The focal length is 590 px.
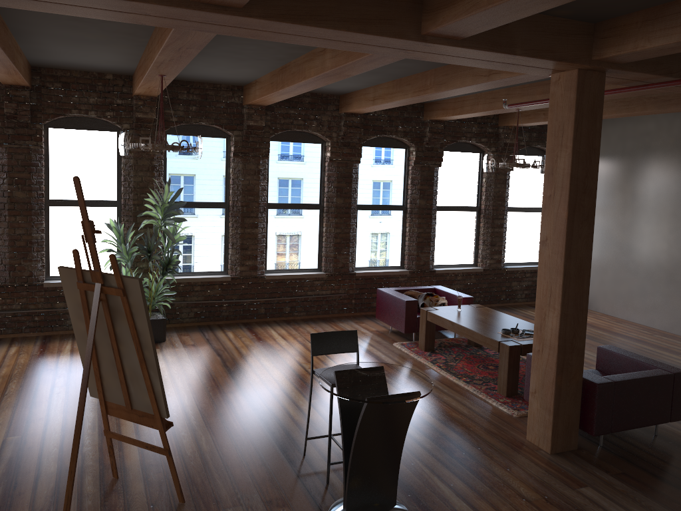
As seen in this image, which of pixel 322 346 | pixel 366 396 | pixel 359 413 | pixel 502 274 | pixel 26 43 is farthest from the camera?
pixel 502 274

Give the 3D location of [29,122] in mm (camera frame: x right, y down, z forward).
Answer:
(-3803, -1298, 7205)

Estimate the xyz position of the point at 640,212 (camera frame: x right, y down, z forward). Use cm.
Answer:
(481, -25, 944)

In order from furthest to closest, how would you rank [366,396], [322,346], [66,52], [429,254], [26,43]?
[429,254] > [66,52] > [26,43] > [322,346] > [366,396]

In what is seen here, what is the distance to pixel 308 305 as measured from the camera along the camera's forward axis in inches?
355

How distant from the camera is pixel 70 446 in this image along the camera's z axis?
4.63m

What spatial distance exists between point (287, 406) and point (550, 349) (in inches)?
96.7

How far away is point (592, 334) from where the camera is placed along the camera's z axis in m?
8.70

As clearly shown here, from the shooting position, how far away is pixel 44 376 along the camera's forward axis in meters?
6.14

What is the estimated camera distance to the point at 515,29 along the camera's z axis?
4.11 meters

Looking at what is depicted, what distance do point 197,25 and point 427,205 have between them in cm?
652

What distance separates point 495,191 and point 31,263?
23.6ft

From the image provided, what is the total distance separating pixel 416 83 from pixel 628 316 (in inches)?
226

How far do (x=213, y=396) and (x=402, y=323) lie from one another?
292 cm

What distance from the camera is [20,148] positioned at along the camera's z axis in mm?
7307

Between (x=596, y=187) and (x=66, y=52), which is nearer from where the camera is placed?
(x=596, y=187)

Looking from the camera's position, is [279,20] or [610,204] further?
[610,204]

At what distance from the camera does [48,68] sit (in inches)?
288

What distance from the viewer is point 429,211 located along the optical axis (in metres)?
9.68

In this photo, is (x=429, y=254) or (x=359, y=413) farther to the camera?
(x=429, y=254)

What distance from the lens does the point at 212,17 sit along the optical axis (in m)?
3.42

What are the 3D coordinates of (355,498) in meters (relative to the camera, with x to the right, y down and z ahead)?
(0.09, 1.71, 3.73)

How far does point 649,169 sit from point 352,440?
766 cm
